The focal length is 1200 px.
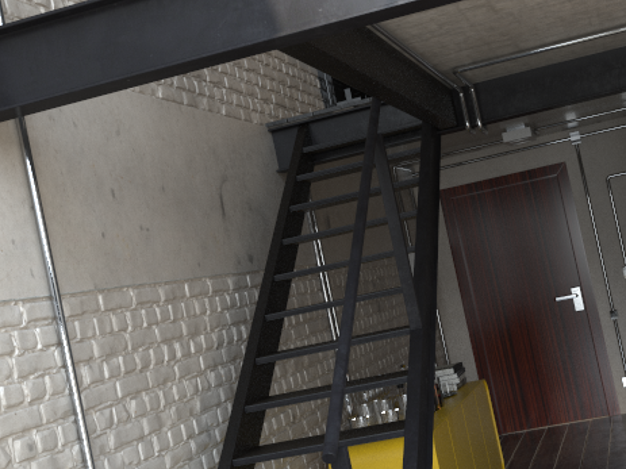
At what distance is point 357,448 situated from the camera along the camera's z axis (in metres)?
5.96

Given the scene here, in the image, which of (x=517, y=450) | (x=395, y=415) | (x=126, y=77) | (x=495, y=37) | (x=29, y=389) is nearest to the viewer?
(x=126, y=77)

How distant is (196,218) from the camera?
5.24m

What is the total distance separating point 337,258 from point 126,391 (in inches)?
134

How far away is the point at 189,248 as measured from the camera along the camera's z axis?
200 inches

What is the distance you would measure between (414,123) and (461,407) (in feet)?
5.69

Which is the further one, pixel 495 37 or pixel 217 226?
pixel 217 226

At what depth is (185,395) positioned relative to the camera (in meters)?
4.70

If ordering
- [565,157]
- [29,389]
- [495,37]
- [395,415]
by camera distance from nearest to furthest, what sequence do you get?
1. [29,389]
2. [495,37]
3. [395,415]
4. [565,157]

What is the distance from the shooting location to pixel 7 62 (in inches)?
138

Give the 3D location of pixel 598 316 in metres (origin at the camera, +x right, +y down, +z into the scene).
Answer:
(2.45, 0.71, 10.20)

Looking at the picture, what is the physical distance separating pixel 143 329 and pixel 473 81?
2631 mm

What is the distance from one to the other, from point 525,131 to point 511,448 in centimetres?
258

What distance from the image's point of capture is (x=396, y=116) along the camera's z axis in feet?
21.3

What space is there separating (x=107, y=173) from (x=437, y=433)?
243cm

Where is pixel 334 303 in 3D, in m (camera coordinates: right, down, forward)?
(0.09, 0.29, 5.06)

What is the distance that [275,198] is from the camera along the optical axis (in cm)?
646

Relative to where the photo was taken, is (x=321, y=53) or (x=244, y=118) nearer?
(x=321, y=53)

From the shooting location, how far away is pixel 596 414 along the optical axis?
33.7ft

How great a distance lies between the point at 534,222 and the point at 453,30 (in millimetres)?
5793

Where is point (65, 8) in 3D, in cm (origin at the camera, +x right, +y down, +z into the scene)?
(-70, -64, 339)

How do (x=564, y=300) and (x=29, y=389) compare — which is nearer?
(x=29, y=389)

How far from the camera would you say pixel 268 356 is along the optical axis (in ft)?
16.1
